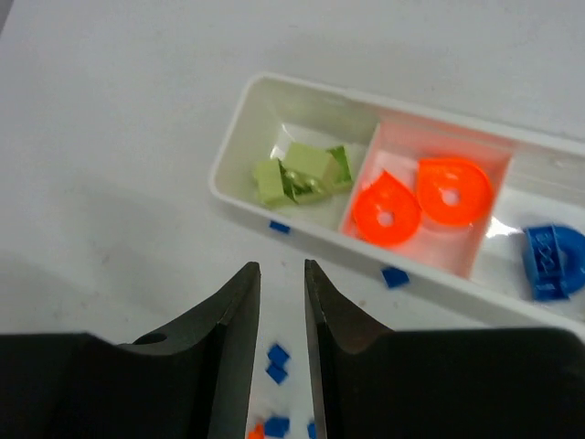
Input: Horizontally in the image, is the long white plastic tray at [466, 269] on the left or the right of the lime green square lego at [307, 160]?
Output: Right.
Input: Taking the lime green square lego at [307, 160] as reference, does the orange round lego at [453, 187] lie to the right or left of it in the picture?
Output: Right.
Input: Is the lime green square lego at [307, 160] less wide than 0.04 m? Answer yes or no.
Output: Yes.
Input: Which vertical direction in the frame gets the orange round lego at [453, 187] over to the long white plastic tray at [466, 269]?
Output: Down.
